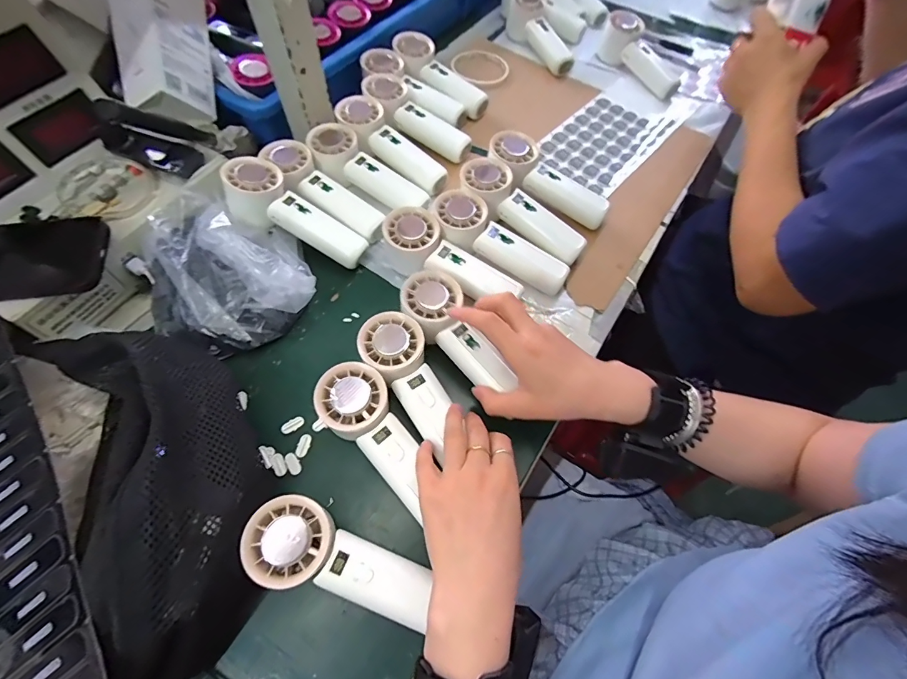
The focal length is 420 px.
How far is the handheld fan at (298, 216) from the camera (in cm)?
44.5
